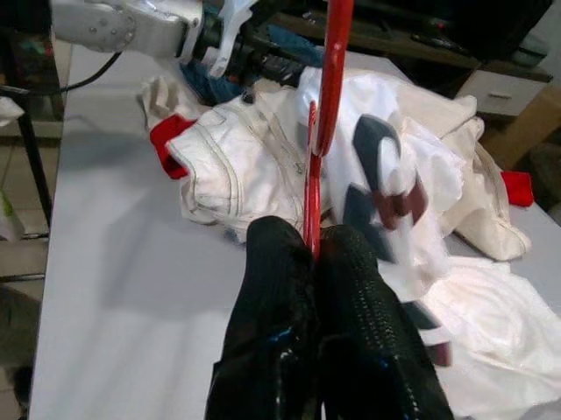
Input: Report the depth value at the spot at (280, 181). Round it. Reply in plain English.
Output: Close to 0.30 m.
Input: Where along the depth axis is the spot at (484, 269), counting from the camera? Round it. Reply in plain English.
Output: Maybe 0.41 m.
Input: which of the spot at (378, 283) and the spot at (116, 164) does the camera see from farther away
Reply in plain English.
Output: The spot at (116, 164), it's more distant.
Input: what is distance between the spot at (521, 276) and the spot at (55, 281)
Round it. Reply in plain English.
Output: Around 0.50 m, point to point.
